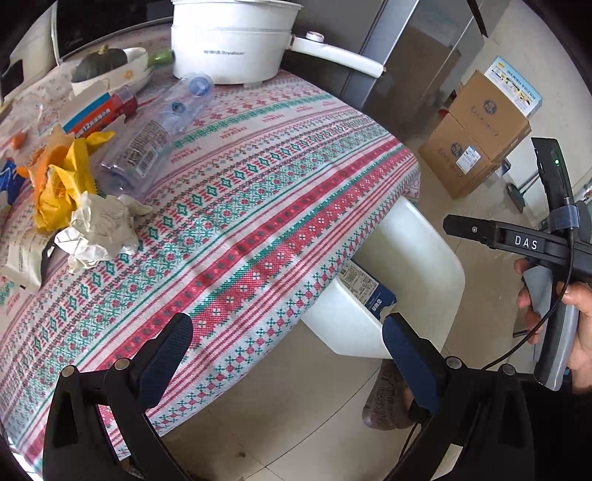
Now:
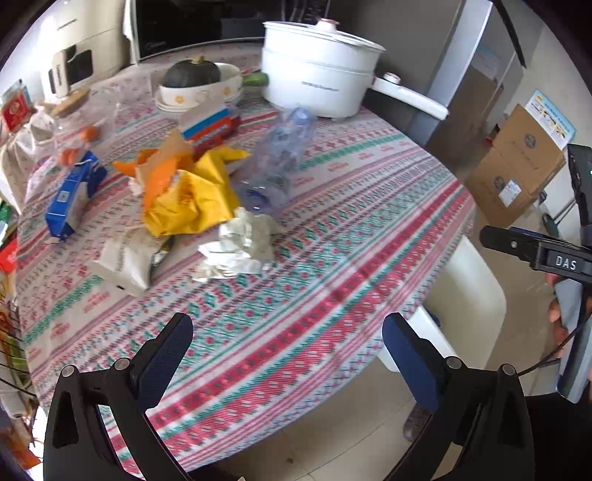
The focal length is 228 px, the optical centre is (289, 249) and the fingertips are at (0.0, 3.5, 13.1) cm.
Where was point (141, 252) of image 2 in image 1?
[33, 250]
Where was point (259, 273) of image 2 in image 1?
[126, 259]
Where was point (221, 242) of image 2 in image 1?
[66, 230]
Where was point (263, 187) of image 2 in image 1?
[116, 165]
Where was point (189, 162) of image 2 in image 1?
[63, 155]
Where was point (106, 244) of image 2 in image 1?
[10, 247]
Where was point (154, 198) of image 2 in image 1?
[39, 196]
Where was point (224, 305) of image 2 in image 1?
[95, 295]
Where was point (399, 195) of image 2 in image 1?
[308, 154]
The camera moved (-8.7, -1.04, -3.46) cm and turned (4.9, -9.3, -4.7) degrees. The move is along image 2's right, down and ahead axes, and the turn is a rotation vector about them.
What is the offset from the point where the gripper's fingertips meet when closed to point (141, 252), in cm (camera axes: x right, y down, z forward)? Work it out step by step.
In image 1: (33, 250)
Lens distortion: too large to triangulate
Estimated depth ≈ 18.2 cm
Right of the camera ≈ -14.0 cm
Down from the camera ≈ 0.3 cm
Offset = (right, down, depth) - fingertips = (-14.0, 0.3, 18.2) - (0.0, 3.5, 13.1) = (-14.0, -3.2, 5.1) cm
Between the fingers? no
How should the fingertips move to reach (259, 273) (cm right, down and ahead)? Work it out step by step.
In image 1: (126, 259)
Lens distortion: too large to triangulate
Estimated depth ≈ 21.6 cm
Right of the camera = (x - centre x) · depth / focal length = (259 - 289) · 21.6 / 228 = -2.8 cm
Down from the camera = (y - centre y) · depth / focal length = (273 - 249) · 21.6 / 228 = 2.3 cm
Offset = (right, down, depth) - fingertips = (-2.8, 2.3, 21.6) - (0.0, 3.5, 13.1) = (-2.8, -1.2, 8.5) cm
Between the fingers? no
